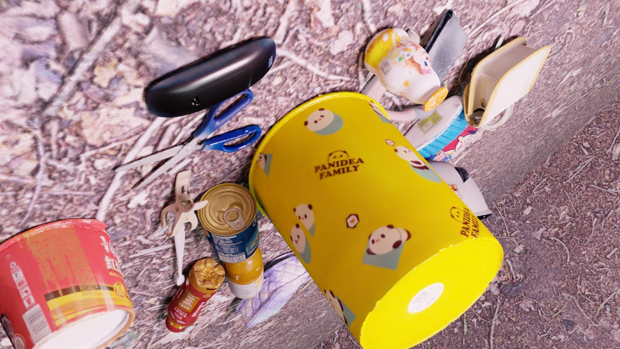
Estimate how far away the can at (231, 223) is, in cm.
61.7
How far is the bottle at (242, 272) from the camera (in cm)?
78.9
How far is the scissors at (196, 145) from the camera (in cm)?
48.9
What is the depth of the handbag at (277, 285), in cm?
100.5
